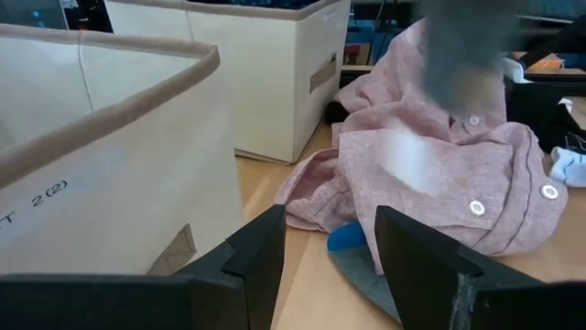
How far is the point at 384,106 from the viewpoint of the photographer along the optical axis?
385mm

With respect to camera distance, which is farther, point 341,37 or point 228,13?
point 341,37

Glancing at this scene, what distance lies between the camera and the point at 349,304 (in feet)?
0.85

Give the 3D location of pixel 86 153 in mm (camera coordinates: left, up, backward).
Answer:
(78, 6, -110)

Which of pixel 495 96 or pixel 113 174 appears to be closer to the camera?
pixel 113 174

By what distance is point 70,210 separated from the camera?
0.360 feet

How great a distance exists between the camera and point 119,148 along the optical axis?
0.406 feet

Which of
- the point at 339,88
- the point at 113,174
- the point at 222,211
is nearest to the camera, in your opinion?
the point at 113,174

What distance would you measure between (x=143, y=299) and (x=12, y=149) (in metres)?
0.09

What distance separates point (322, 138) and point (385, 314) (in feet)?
0.99

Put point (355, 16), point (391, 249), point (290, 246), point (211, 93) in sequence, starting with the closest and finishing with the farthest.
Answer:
1. point (391, 249)
2. point (211, 93)
3. point (290, 246)
4. point (355, 16)

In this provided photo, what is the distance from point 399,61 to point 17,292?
16.22 inches

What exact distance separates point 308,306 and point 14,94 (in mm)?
328

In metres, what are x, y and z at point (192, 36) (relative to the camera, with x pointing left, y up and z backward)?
(0.131, 0.168, -0.375)

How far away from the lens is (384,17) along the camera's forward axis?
99.7 cm

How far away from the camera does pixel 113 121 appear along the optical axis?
117 mm

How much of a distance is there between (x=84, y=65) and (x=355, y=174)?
239mm

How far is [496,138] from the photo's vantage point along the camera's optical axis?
29.5 centimetres

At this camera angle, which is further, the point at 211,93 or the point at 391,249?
the point at 211,93

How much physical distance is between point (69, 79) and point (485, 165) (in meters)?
0.36

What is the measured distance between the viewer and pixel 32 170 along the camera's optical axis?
94mm

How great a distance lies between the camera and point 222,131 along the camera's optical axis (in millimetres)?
206

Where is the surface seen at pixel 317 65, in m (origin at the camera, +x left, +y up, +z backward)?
(-0.031, 0.146, -0.422)
